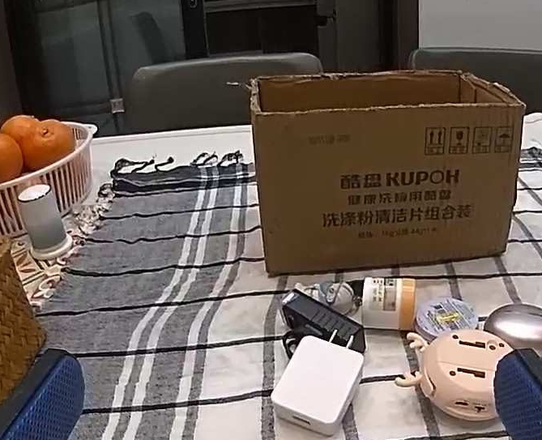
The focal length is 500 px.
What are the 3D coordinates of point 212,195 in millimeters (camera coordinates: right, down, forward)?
(-72, -30, 609)

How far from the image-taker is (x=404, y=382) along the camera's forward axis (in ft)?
0.956

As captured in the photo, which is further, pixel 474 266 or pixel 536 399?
pixel 474 266

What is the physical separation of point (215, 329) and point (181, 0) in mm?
1494

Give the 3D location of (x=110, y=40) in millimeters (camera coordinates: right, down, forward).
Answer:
(-588, -650, 1665)

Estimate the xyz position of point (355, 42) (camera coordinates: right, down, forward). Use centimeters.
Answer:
(31.4, -66.8, 177.5)

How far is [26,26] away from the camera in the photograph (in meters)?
1.628

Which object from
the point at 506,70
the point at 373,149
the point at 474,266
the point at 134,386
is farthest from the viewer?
the point at 506,70

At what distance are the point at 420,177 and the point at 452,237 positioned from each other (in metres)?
0.070

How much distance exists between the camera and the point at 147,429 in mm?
303

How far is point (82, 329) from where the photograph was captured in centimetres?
39.6

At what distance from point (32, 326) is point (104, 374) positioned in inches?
3.01

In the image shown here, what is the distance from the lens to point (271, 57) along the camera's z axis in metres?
0.859

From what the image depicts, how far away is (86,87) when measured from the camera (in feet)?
5.753

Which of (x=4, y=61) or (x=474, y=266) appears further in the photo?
(x=4, y=61)

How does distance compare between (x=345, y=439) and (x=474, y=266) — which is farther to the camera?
(x=474, y=266)

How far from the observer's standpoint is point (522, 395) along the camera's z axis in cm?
9.1

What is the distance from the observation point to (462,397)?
0.888 ft

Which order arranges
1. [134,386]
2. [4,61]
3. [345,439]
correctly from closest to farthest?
1. [345,439]
2. [134,386]
3. [4,61]

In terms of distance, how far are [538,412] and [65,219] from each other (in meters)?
0.600

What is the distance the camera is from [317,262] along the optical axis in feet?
1.439

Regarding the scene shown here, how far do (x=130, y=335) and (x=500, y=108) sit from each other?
1.165 feet

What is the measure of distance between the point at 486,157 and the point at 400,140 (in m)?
0.080
